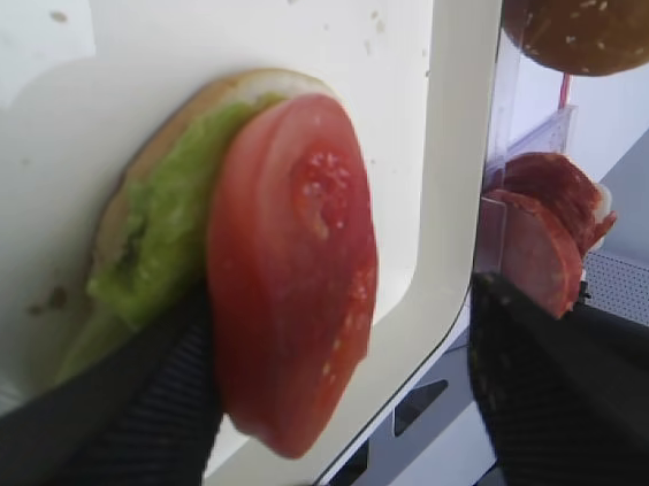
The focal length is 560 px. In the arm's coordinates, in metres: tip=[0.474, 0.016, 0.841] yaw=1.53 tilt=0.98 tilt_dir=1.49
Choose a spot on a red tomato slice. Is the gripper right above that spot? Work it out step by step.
Red tomato slice: pixel (291, 232)
Spot straight below the gripper: (331, 304)
Error right in the image ≈ -0.009 m
Error up in the image ≈ 0.022 m
Image right, in the arm's axes = (cos(yaw), sin(yaw)) = (cos(1.53), sin(1.53)) = (0.041, 0.999)
Image up, in the arm's axes = (-sin(yaw), cos(yaw)) = (-0.999, 0.041)
Move = error right × image right + error up × image up = -0.009 × (0.041, 0.999) + 0.022 × (-0.999, 0.041) = (-0.022, -0.008) m
New position = tip + move = (0.474, 0.016) + (-0.022, -0.008) = (0.452, 0.008) m
Distance to move = √((-0.022)² + (-0.008)²) = 0.023 m
Lined up (within 0.02 m)? 0.023 ≥ 0.02, so no
